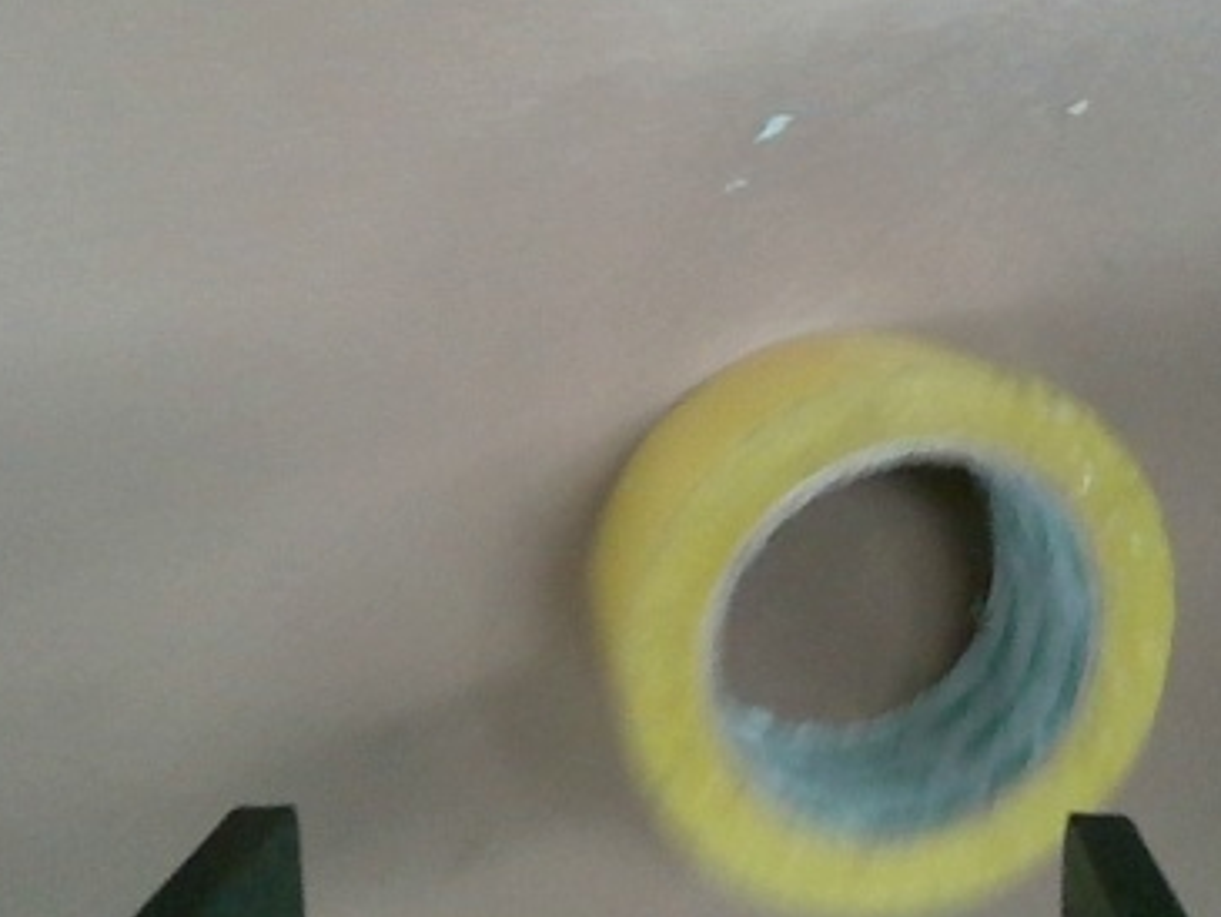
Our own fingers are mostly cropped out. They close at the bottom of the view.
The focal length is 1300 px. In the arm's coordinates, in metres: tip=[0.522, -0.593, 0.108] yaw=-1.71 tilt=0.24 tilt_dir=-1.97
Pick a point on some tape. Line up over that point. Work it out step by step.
Tape: pixel (660, 624)
Going straight down, the gripper lands at: (616, 701)
Gap right in the picture ≈ 0.007 m
Gap up in the picture ≈ 0.015 m
Picture right, in the arm's axes = (cos(yaw), sin(yaw)) = (cos(-1.71), sin(-1.71)) = (-0.139, -0.990)
Picture up, in the arm's axes = (-sin(yaw), cos(yaw)) = (0.990, -0.139)
Move = gap right * picture right + gap up * picture up = 0.007 * (-0.139, -0.990) + 0.015 * (0.990, -0.139) = (0.014, -0.009) m
Target = tip + move = (0.522, -0.593) + (0.014, -0.009) = (0.536, -0.602) m
Length of the move = sqrt(0.014^2 + (-0.009)^2) = 0.017 m
Lined up before the move (within 0.02 m)? 0.017 < 0.02, so yes
